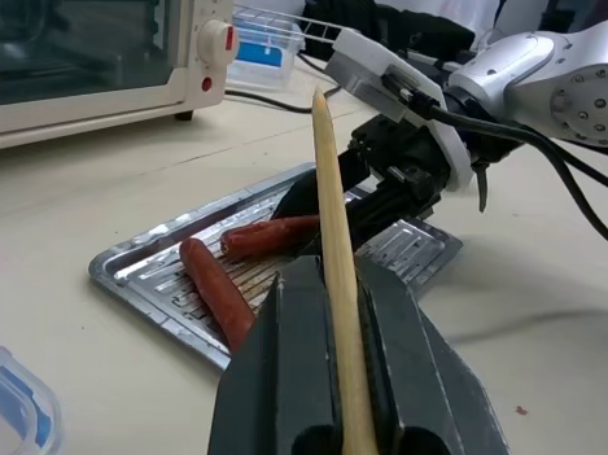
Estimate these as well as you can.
[request] From the camera's point of view, which is nearer: the surface at (99,206) or the surface at (366,4)?
[reply] The surface at (99,206)
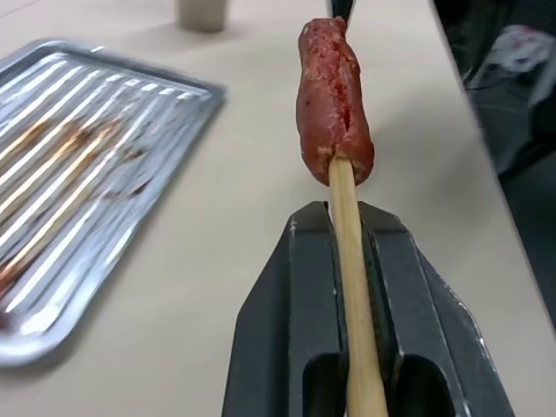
[request] From the camera's point of view, which is nearer: the surface at (17,388) or the surface at (406,271)?
[reply] The surface at (406,271)
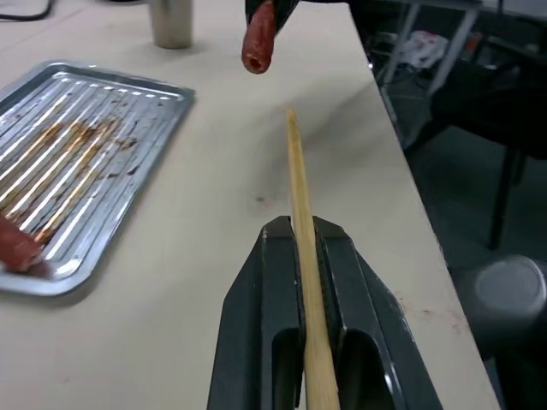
[request] From the camera's point of view, which is nearer: the surface at (490,304) or the surface at (165,189)?
[reply] The surface at (165,189)
